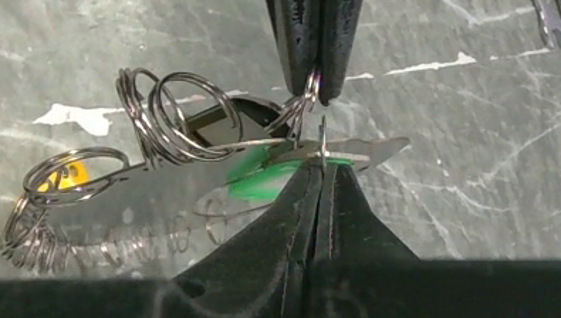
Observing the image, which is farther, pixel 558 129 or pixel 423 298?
pixel 558 129

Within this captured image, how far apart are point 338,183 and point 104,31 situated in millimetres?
232

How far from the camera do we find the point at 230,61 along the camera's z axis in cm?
35.8

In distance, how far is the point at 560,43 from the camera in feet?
1.78

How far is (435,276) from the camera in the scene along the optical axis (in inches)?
1.32

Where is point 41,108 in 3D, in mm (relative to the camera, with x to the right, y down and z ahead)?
(-111, -25, 302)

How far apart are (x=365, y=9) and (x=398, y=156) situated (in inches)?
4.15

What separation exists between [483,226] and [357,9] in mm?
360

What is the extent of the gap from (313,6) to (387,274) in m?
0.10

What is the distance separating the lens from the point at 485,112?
1.552 feet

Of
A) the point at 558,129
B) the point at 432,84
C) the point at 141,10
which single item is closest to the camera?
the point at 141,10

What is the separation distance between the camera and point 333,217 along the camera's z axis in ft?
0.34

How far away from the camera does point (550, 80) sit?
530 millimetres

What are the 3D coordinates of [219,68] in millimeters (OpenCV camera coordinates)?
(-34, -52, 354)

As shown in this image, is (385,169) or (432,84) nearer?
(385,169)

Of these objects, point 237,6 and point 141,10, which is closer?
point 141,10

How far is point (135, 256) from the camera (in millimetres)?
316

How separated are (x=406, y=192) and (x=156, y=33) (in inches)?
7.67

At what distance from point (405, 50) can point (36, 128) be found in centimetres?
25.3

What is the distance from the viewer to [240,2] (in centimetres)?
36.7

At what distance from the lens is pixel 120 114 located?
32.1cm

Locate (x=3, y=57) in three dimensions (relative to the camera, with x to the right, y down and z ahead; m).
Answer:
(-0.127, -0.048, 0.296)

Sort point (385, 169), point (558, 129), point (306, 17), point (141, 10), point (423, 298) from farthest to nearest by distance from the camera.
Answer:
1. point (558, 129)
2. point (385, 169)
3. point (141, 10)
4. point (306, 17)
5. point (423, 298)
